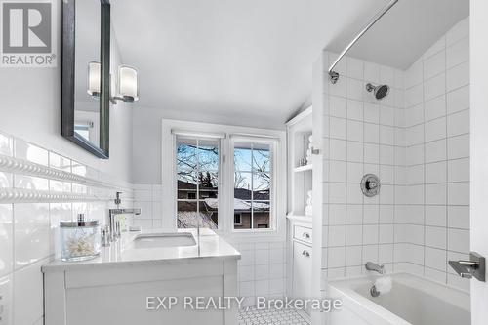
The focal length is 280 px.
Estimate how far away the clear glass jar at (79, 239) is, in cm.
94.3
